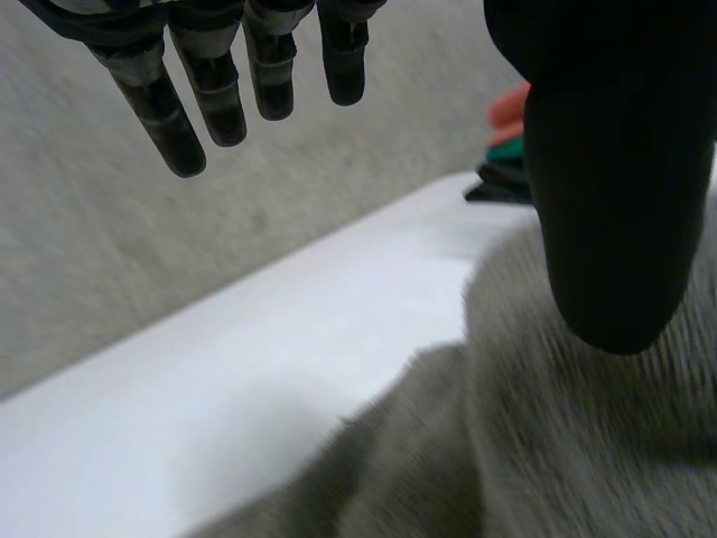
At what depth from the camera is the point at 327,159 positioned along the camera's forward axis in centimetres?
76.1

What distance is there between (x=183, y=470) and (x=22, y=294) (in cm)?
39.2

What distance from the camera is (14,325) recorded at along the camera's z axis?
1.717 feet

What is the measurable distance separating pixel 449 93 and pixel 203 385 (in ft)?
2.585

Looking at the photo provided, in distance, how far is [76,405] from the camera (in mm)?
433

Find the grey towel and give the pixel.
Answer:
(538, 436)

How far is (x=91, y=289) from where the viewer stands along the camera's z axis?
568mm

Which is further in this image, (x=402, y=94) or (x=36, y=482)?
(x=402, y=94)

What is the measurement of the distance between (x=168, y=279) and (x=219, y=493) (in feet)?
1.420

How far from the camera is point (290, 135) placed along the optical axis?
71.4 cm

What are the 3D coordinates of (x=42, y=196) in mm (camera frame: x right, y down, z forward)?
(-384, -92, 526)

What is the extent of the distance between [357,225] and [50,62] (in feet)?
1.547

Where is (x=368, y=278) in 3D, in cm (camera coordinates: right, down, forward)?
(0.9, 0.7, 50.1)

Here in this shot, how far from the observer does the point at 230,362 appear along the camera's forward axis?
1.347 feet

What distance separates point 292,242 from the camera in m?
0.737

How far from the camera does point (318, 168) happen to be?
753 millimetres

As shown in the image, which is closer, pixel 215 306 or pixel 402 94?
pixel 215 306

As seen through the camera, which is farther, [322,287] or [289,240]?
[289,240]
